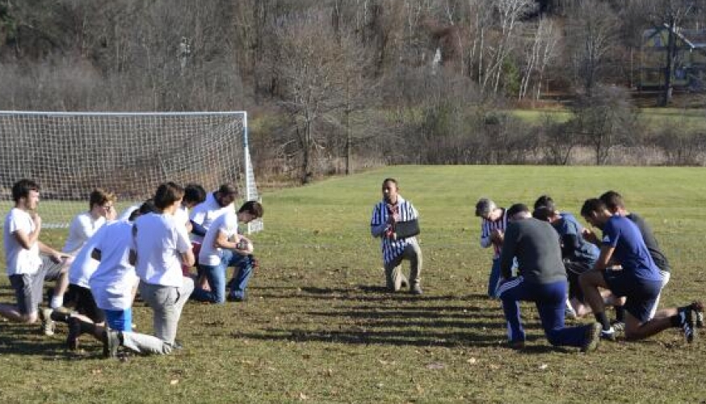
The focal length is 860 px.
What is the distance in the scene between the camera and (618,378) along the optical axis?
315 inches

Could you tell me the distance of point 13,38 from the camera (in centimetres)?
6502

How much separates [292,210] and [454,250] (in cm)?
945

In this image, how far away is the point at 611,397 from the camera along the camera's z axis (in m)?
7.41

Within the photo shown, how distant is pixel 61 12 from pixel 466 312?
60.3 m

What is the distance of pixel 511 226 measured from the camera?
9.11 m

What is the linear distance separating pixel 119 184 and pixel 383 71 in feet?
139

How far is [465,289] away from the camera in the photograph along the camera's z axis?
1306cm

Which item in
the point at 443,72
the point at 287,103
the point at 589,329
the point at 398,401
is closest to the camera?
the point at 398,401

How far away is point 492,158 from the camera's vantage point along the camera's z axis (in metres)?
56.0

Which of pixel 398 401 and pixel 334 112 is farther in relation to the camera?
pixel 334 112

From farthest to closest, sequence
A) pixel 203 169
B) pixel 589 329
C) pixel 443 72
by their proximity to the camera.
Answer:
1. pixel 443 72
2. pixel 203 169
3. pixel 589 329

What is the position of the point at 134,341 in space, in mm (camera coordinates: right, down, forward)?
(-2190, 1397, 8658)

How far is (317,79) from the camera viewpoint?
48905 millimetres

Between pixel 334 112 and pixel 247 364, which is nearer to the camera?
pixel 247 364

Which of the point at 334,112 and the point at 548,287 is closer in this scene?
the point at 548,287

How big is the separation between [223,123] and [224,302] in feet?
72.4

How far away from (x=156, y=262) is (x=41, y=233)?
527 inches

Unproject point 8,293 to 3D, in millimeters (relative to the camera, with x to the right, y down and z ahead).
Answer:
(-5110, 1360, 12826)

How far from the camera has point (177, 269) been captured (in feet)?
29.5

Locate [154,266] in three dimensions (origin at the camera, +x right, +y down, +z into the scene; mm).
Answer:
(-2026, 656, 8813)

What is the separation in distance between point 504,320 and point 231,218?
392 cm

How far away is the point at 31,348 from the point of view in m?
9.23
